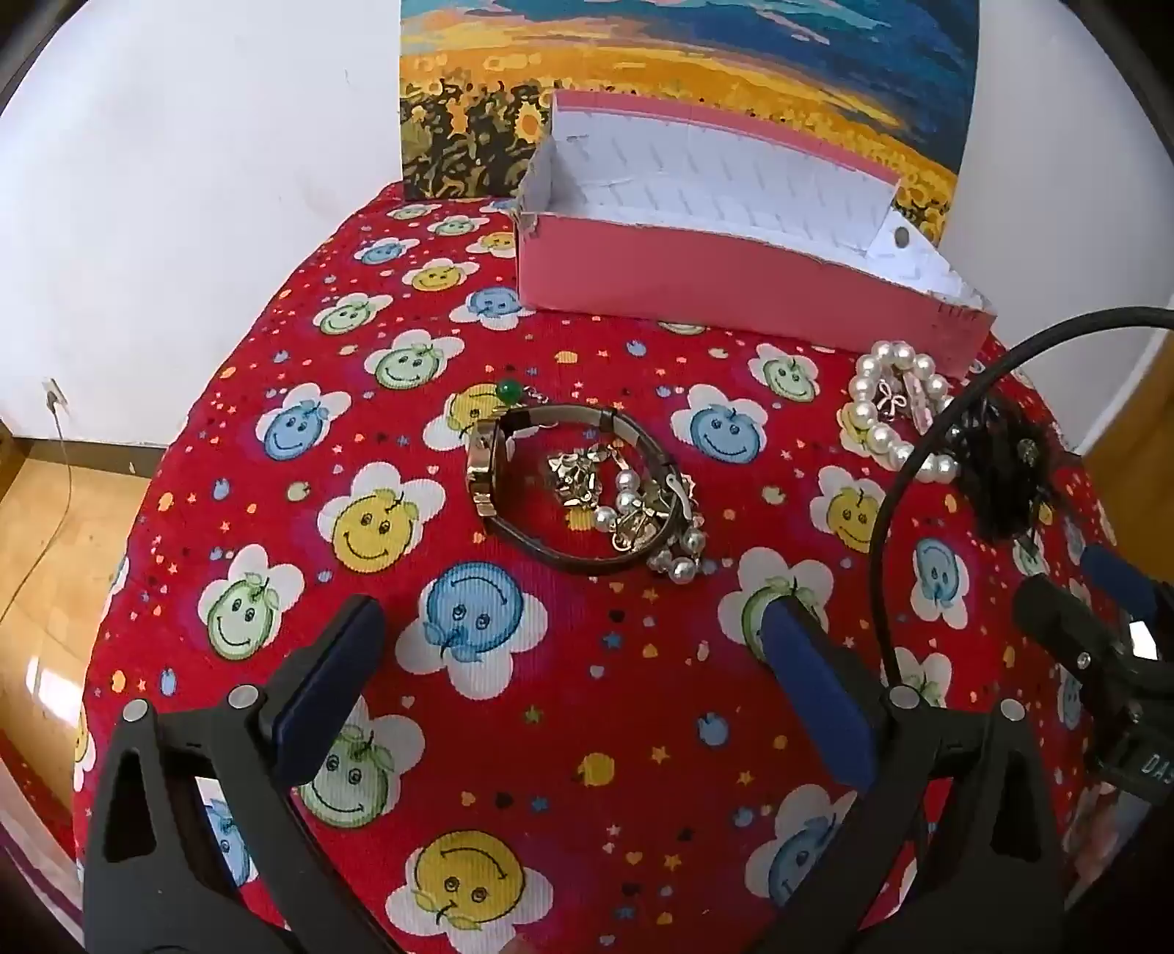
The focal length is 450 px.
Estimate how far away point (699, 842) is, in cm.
8.0
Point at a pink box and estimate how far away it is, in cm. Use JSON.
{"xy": [658, 210], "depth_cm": 30.3}
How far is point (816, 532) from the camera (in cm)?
13.8
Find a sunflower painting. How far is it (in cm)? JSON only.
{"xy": [458, 104], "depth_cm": 25.5}
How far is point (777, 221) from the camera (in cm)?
30.0
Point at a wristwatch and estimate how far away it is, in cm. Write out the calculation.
Position in the image: (662, 511)
Opposite edges: (467, 481), (690, 497)
Apparent size = √((690 - 467)² + (497 - 481)²) = 224 px
Real size ≈ 6.6 cm
Depth = focal length × real size / apparent size = 450 × 6.6 / 224 = 13.3 cm
